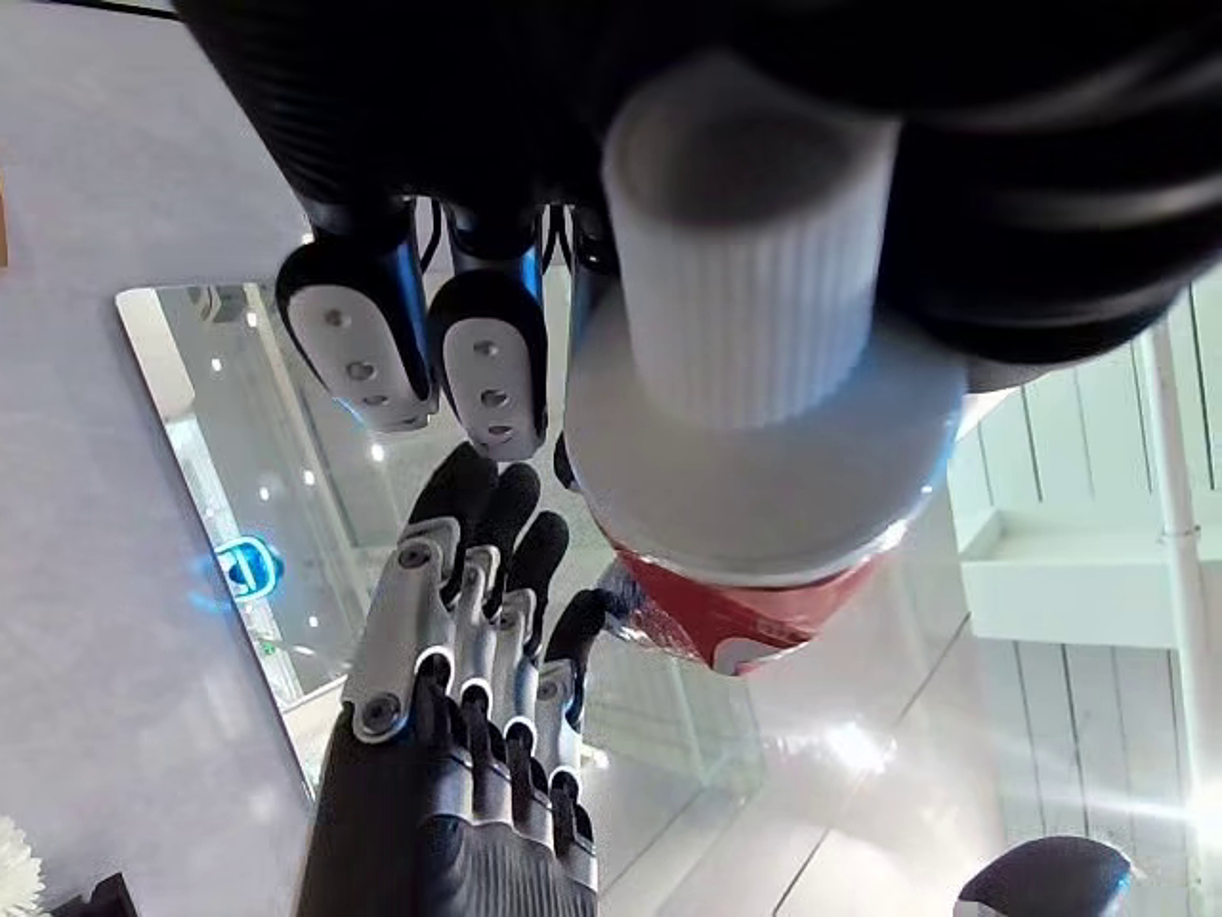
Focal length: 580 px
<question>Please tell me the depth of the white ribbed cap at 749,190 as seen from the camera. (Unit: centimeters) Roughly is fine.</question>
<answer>The depth is 5 centimeters.</answer>
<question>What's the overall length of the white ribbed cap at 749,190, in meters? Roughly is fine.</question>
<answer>around 0.04 meters</answer>
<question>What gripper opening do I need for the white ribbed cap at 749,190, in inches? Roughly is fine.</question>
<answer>Something like 1 inch.</answer>
